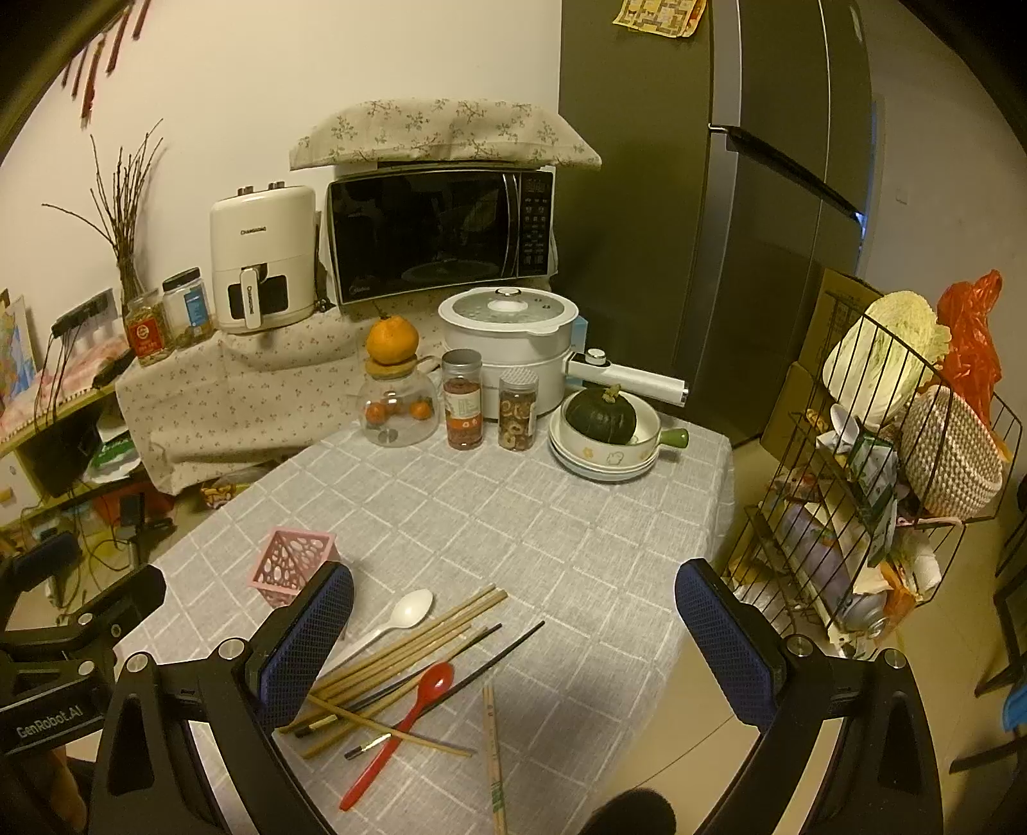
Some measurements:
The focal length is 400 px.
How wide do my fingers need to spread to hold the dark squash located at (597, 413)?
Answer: Maybe 3.9 inches.
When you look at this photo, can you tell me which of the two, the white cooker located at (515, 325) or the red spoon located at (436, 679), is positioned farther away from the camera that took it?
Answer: The white cooker sits farther back.
